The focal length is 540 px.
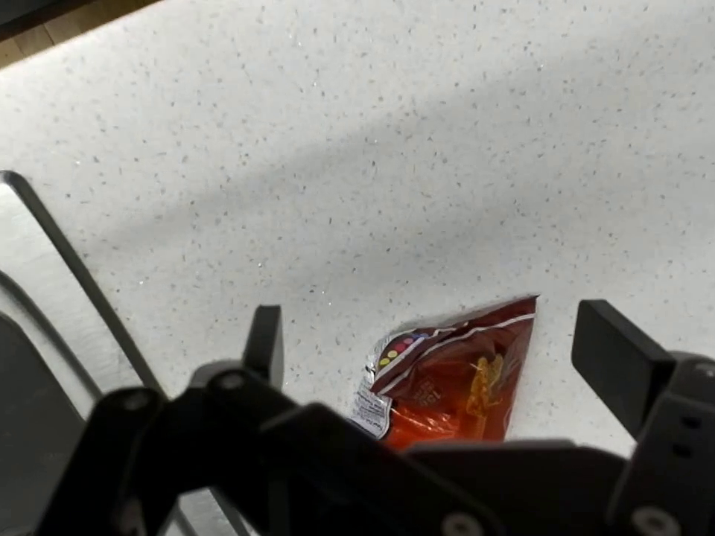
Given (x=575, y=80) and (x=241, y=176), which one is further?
(x=575, y=80)

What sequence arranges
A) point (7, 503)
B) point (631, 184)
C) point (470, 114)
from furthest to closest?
1. point (7, 503)
2. point (631, 184)
3. point (470, 114)

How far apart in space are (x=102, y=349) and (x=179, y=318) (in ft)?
0.151

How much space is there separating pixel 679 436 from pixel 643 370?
0.141 ft

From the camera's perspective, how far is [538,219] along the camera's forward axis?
337 mm

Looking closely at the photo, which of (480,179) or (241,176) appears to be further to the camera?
(480,179)

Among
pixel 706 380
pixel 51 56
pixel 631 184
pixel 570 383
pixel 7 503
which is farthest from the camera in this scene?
pixel 7 503

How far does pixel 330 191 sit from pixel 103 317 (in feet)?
0.476

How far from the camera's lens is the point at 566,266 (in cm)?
35.0

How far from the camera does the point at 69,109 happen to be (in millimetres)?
263

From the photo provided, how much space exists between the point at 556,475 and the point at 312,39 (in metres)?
0.249

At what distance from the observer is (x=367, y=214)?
12.30 inches

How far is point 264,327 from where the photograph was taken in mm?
143

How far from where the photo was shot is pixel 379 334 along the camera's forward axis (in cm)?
33.7

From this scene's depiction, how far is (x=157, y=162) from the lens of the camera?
0.280 meters

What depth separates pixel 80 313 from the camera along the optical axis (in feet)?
0.957

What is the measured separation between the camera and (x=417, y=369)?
0.287 meters

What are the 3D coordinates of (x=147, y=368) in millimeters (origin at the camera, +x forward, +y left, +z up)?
(311, 122, -58)

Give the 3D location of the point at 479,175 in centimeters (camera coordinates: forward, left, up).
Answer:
(32.0, -7.0, 5.4)

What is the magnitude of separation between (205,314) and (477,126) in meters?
0.188

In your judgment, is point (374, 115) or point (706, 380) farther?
point (374, 115)

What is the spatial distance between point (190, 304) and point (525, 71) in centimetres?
23.0

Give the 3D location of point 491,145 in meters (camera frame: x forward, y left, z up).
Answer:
(0.316, -0.077, 0.070)
